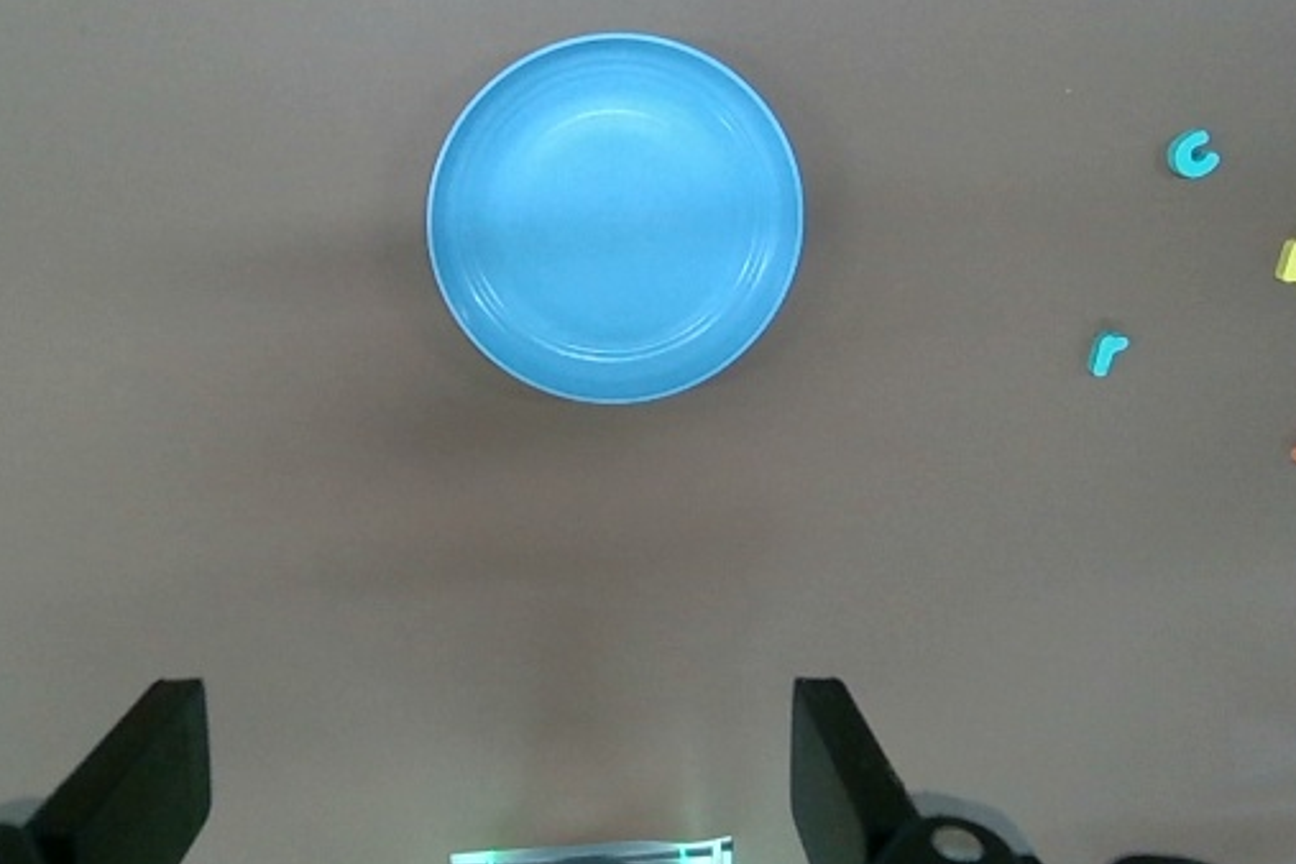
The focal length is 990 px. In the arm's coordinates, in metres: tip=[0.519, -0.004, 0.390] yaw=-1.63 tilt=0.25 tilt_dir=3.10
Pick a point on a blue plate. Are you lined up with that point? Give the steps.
Blue plate: at (617, 185)
Spot straight below the gripper: (539, 199)
Gap right in the image ≈ 0.042 m
Gap up in the image ≈ 0.006 m
Image right, in the arm's axes = (cos(yaw), sin(yaw)) = (cos(-1.63), sin(-1.63)) = (-0.059, -0.998)
Image up, in the arm's axes = (-sin(yaw), cos(yaw)) = (0.998, -0.059)
Move = gap right × image right + gap up × image up = 0.042 × (-0.059, -0.998) + 0.006 × (0.998, -0.059) = (0.004, -0.042) m
Target = tip + move = (0.519, -0.004) + (0.004, -0.042) = (0.523, -0.046) m
Length of the move = √(0.004² + (-0.042)²) = 0.042 m
Lined up (within 0.02 m)? 0.042 ≥ 0.02, so no
